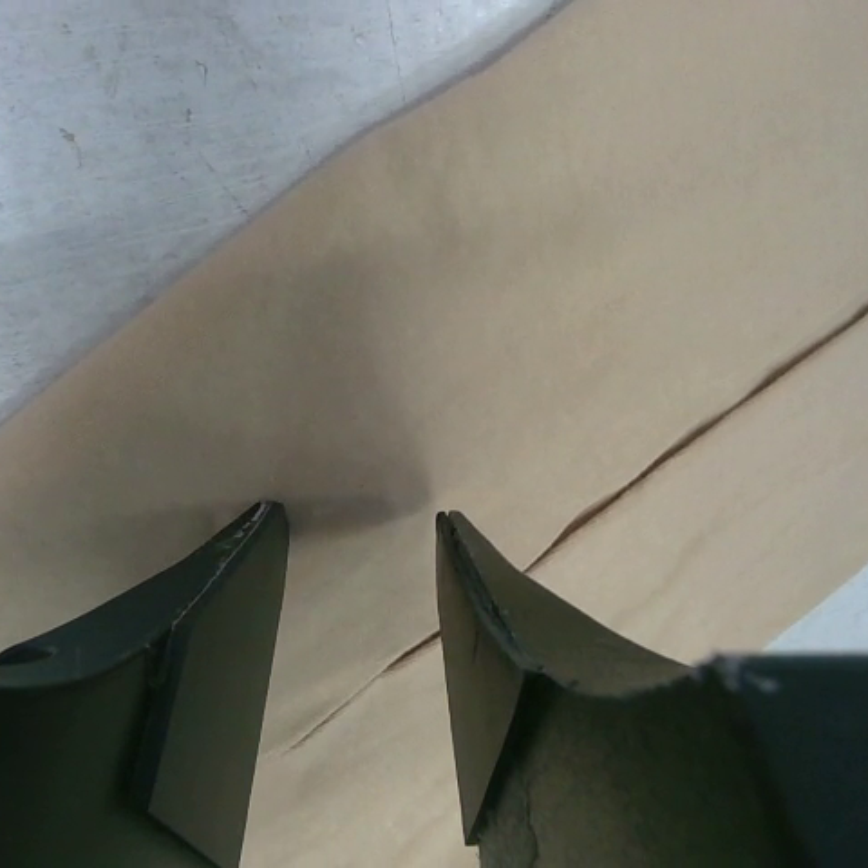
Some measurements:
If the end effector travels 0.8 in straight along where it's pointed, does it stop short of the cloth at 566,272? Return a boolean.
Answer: True
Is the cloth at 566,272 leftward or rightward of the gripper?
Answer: Hmm, right.
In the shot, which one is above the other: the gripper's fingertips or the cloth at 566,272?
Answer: The cloth at 566,272 appears above the gripper's fingertips in the shot.
